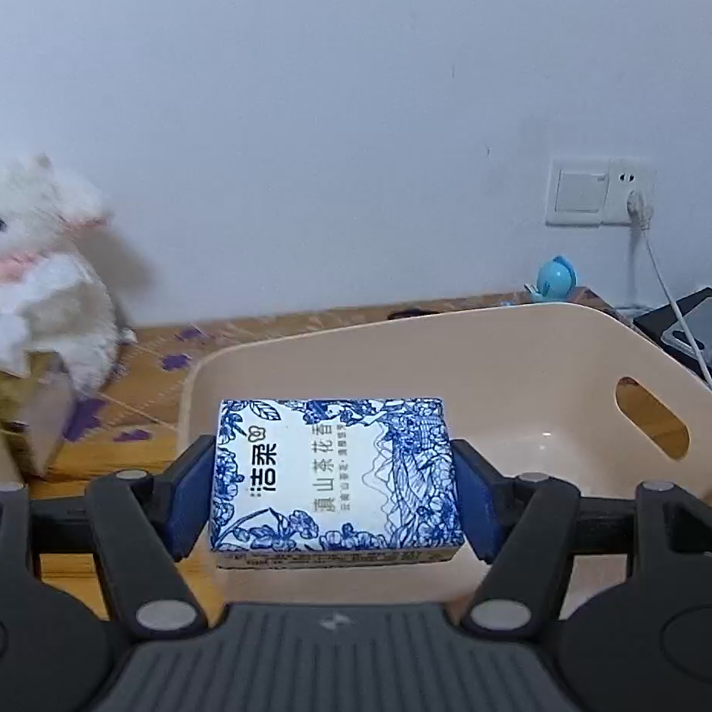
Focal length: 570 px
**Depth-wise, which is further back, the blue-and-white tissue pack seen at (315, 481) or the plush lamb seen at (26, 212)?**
The plush lamb is the farther one.

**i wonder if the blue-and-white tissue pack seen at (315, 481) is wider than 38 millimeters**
Yes

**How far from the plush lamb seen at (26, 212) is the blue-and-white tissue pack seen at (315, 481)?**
~16.3 inches

